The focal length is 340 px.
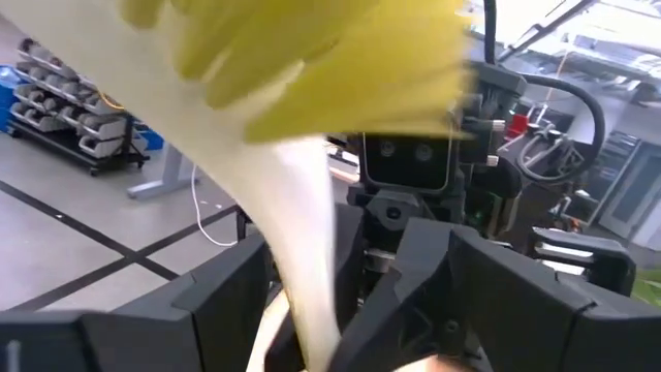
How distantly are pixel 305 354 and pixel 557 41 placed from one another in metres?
5.32

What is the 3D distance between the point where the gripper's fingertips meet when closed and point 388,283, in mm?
19

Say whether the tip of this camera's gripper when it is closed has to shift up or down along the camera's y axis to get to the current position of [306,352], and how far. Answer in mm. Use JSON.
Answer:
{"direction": "down", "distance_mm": 25}

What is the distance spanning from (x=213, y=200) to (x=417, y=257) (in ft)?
9.37

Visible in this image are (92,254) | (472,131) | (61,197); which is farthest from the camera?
(61,197)

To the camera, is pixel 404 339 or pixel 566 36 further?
pixel 566 36

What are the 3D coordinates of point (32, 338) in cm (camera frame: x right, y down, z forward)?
(-3.1, 1.6, 3.5)

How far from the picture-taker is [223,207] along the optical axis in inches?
107.72

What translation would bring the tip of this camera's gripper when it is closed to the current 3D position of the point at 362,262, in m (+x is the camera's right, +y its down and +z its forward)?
(0.004, 0.016, 0.049)

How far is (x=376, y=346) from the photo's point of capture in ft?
0.34

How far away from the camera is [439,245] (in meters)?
0.13

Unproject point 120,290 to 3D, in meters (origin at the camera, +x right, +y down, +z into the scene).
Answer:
(-1.025, 0.490, 1.595)

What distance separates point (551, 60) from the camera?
423.1 cm

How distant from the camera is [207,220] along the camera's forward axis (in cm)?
246.1

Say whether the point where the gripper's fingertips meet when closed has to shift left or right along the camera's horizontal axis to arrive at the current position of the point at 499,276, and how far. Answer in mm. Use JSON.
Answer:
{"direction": "right", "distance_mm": 29}

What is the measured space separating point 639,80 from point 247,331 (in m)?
5.49

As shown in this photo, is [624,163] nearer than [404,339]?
No

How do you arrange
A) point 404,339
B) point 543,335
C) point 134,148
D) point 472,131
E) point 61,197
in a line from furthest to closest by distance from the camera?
point 134,148
point 61,197
point 472,131
point 404,339
point 543,335

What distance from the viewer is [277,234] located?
6.5 centimetres

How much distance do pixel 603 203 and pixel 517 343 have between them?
16.150 ft

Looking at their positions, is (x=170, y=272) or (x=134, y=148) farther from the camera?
(x=134, y=148)

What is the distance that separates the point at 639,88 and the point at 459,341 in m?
5.40

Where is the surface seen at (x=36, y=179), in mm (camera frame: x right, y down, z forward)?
(-1987, -66, 2215)

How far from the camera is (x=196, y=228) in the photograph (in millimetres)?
2317

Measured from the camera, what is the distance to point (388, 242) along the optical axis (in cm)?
16.7

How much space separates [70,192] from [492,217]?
2698mm

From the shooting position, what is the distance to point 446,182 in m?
0.17
